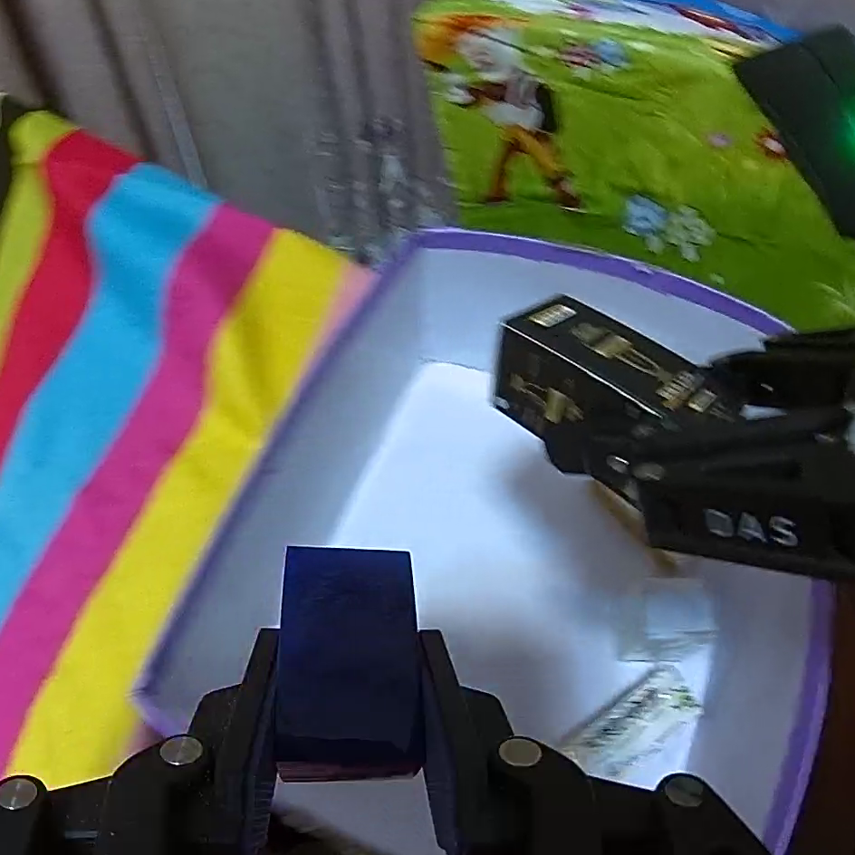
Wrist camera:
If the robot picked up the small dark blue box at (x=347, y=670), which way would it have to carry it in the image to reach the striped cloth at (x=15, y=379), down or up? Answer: Up.
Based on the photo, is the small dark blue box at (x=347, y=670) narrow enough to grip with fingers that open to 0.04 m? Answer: Yes.
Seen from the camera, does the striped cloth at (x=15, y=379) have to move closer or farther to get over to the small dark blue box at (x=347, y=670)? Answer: Closer.
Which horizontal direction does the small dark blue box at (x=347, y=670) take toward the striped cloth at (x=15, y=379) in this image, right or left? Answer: Left.
